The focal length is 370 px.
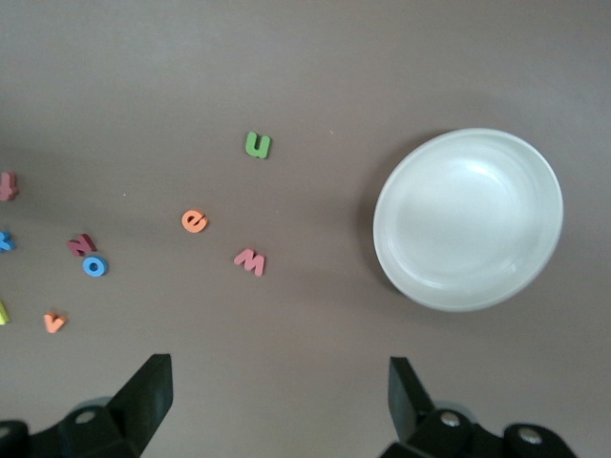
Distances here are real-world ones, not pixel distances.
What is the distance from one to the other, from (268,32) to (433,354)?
1.364 feet

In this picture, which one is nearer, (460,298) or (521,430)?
(521,430)

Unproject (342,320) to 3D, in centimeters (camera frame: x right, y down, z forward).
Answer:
(4.2, 11.0, 45.2)

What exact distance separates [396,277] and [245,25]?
307 mm

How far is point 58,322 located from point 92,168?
20.2 cm

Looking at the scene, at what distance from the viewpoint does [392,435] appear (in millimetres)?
499

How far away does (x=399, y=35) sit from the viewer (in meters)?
0.361

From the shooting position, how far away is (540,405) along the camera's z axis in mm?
480

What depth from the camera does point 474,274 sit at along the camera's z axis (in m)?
0.425

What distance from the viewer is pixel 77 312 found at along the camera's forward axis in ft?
1.504

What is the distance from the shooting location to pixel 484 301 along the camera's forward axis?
1.374 feet

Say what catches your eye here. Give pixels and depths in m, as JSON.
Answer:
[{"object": "letters", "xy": [248, 260], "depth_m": 0.427}, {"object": "beige plate", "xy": [468, 219], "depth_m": 0.408}]

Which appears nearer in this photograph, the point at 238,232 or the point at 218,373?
the point at 238,232

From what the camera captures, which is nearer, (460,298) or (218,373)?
(460,298)

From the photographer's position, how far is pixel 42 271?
1.455 feet

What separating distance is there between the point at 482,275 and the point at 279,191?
0.826 ft

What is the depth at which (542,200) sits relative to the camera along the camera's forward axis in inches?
15.29

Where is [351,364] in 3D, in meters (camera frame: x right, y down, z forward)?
(0.056, 0.172, 0.470)
